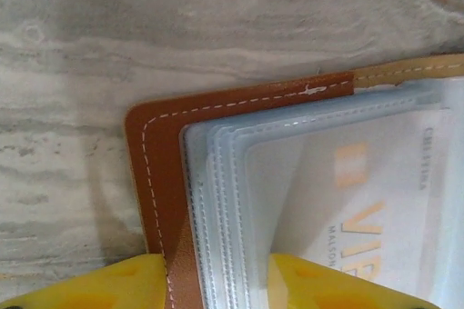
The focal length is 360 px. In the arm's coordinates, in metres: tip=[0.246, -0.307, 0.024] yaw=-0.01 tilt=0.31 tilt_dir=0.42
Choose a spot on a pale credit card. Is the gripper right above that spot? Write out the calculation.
Pale credit card: at (352, 203)
Going straight down, the gripper lands at: (215, 271)
Gap right in the picture: about 0.036 m
Gap up in the picture: about 0.017 m
Picture right, in the arm's axes = (cos(yaw), sin(yaw)) = (cos(-0.01), sin(-0.01)) = (1.000, -0.010)
Picture up, in the arm's axes = (-sin(yaw), cos(yaw)) = (0.010, 1.000)
Move = gap right * picture right + gap up * picture up = 0.036 * (1.000, -0.010) + 0.017 * (0.010, 1.000) = (0.036, 0.017) m
New position = tip + move = (0.246, -0.307) + (0.036, 0.017) = (0.282, -0.290) m
Distance to move = sqrt(0.036^2 + 0.017^2) = 0.040 m
Lined up (within 0.02 m)? 0.040 >= 0.02, so no
